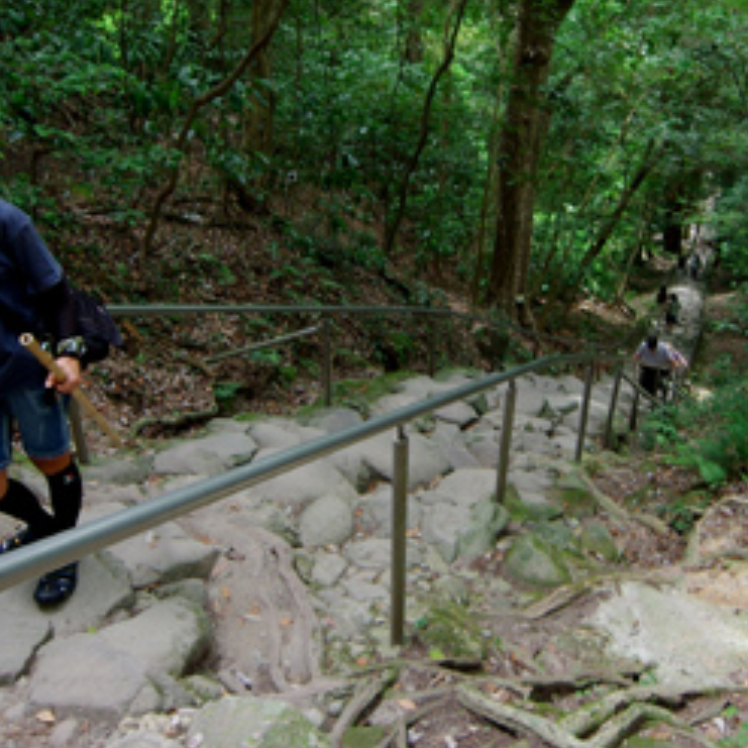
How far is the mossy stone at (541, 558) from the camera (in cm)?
391.6
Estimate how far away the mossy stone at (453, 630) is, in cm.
301.2
